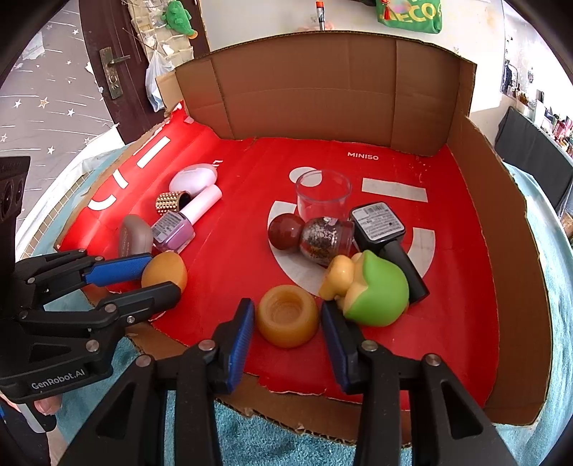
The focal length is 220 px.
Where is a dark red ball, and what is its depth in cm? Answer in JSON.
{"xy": [285, 229], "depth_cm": 14.1}
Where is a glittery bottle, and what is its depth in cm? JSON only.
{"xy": [326, 238], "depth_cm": 13.0}
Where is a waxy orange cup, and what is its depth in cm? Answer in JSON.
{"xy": [288, 315], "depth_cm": 11.6}
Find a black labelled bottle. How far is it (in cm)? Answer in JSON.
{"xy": [379, 222], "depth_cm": 13.6}
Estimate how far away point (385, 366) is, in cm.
6.4
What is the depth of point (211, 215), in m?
0.188
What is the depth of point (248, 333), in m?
0.102
